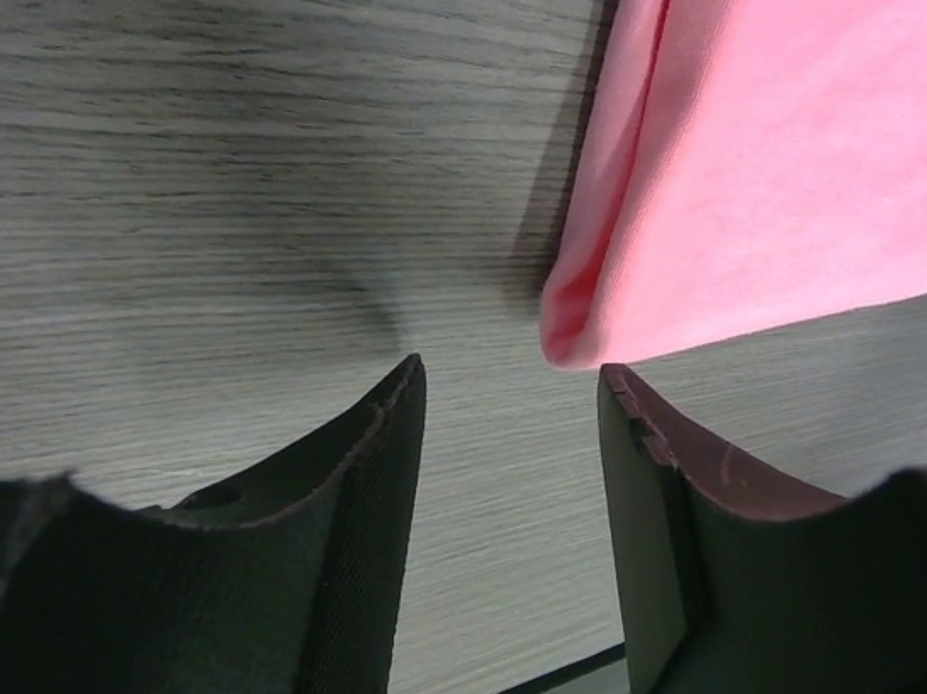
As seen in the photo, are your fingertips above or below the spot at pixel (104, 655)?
above
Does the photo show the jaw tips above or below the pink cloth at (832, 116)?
below
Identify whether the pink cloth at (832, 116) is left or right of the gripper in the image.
right
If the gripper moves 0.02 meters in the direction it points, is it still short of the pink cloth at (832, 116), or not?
yes
